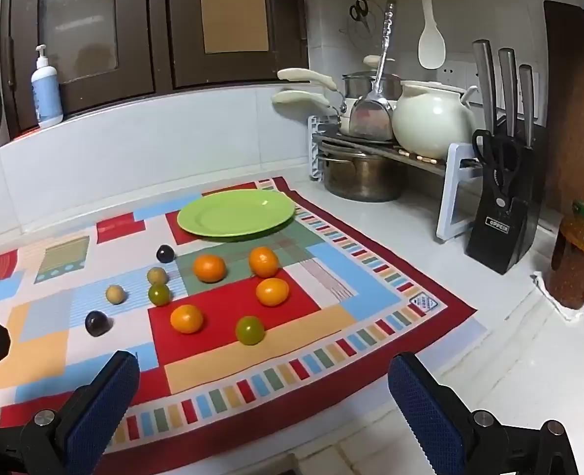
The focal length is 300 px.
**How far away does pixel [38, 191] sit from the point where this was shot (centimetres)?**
47.3 cm

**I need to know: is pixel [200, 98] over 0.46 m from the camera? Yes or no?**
yes

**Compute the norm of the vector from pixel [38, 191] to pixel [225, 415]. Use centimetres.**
60.2 cm

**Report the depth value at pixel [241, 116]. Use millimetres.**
649 mm

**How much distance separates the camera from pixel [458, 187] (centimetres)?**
61.5 cm

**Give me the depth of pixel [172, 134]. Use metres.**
0.589 m

